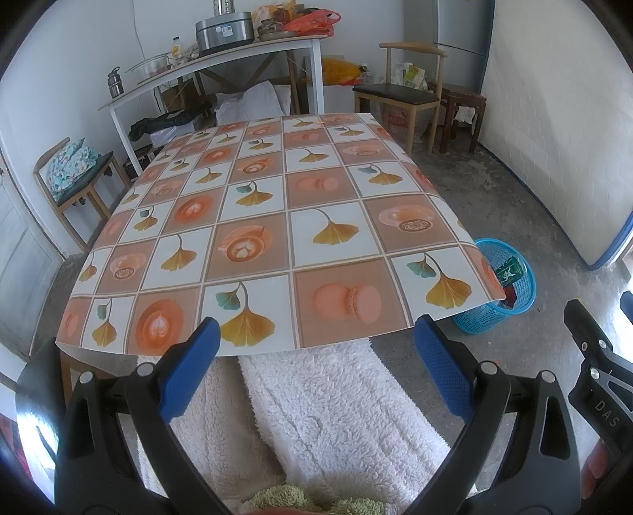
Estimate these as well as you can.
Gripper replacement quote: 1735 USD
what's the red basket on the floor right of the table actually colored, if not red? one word Blue
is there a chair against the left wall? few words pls Yes, there is one.
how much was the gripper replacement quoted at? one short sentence The gripper replacement was quoted at 1735 USD.
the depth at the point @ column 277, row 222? About 296 mm.
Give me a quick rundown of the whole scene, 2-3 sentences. A table with a tiled leaf-and-cup pattern fills the middle of a room with a grey floor and white walls, with two black gripper jaws with blue pads in front of it. Fluffy pale fabric sits below the near edge, and a blue basket is on the floor to the right. Wooden chairs and a white table holding a metal pot and other kitchen items are at the back.
